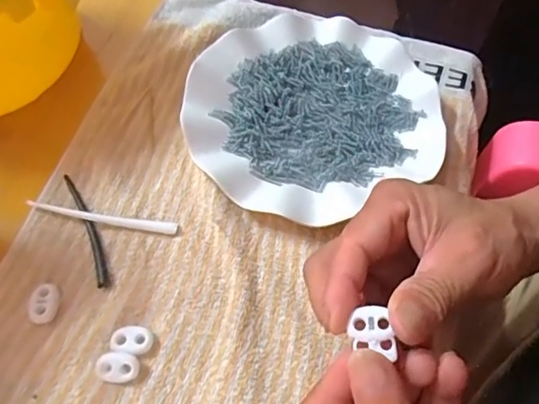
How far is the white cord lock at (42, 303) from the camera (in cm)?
29.4
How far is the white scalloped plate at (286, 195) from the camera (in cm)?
37.8
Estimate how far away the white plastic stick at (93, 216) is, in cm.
32.6
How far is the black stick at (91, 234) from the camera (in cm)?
32.4
